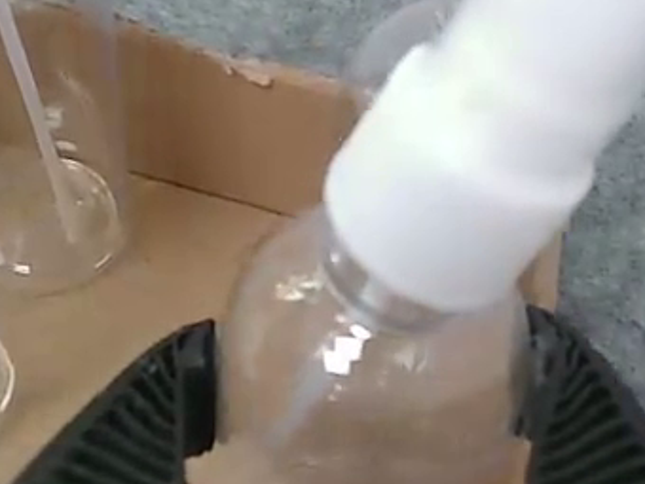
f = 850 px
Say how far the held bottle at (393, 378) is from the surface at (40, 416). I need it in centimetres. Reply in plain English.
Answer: 12.5 cm
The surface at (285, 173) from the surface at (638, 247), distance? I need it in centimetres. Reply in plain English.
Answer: Just about 10.4 cm.
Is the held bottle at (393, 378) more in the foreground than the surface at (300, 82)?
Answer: Yes.
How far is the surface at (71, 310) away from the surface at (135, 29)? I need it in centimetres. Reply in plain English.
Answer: Roughly 7.1 cm in a straight line.
